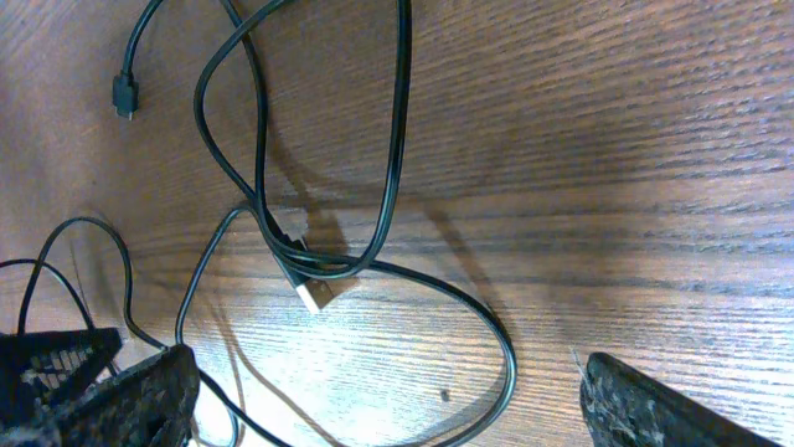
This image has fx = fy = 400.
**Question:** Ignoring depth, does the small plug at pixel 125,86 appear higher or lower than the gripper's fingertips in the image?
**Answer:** Higher.

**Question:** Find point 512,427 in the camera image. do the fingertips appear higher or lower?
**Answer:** Higher.

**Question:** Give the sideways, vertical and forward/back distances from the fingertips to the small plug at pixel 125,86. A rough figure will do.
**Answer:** 135 millimetres to the left, then 50 millimetres up, then 137 millimetres forward.

